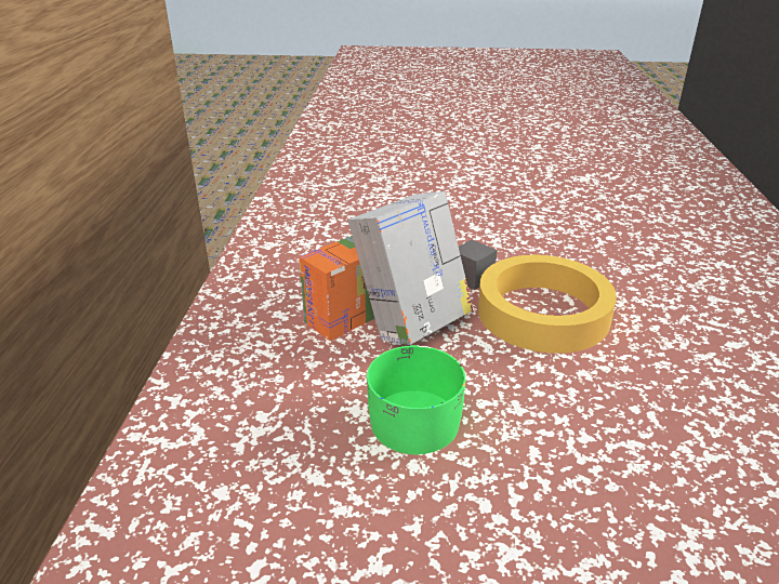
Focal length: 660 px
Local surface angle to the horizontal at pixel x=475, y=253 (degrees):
1°
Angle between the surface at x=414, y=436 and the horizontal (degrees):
87°
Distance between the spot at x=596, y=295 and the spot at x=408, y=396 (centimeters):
17.5 centimeters
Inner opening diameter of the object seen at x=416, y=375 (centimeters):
5.6 centimeters
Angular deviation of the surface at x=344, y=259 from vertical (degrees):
88°
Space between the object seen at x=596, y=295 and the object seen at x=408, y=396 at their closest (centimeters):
7.9 centimeters
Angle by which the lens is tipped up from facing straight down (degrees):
58°
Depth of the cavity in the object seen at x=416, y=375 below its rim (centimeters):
3.5 centimeters
